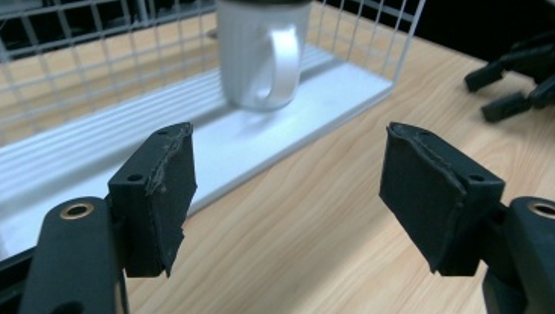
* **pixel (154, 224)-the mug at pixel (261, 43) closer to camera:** Pixel (154, 224)
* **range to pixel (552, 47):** 14.1 inches
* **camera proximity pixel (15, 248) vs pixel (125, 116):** Pixel (15, 248)
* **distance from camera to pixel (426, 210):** 3.5 inches
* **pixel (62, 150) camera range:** 10.3 inches
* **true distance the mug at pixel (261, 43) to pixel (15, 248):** 8.9 inches
